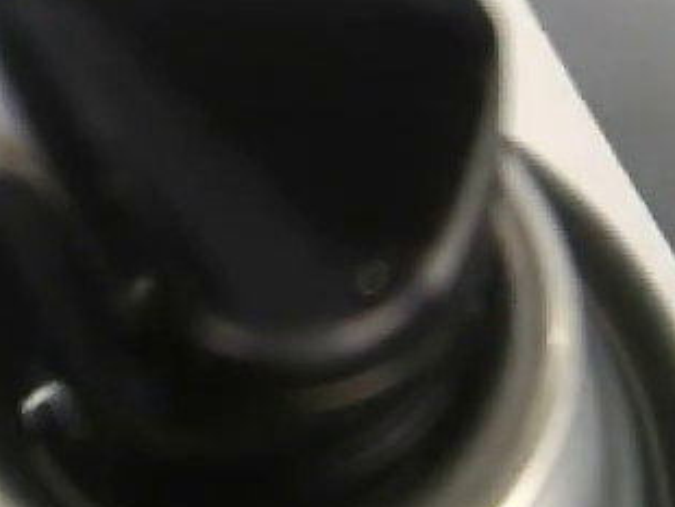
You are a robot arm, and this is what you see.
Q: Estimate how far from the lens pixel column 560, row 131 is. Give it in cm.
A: 39.5 centimeters
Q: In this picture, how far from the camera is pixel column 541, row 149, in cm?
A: 38.6 centimeters
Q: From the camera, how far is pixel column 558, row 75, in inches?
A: 15.9 inches
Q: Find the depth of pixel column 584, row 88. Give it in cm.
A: 61.7 centimeters
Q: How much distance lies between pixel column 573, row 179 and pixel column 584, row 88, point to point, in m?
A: 0.239 meters
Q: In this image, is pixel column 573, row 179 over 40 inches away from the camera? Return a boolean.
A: false
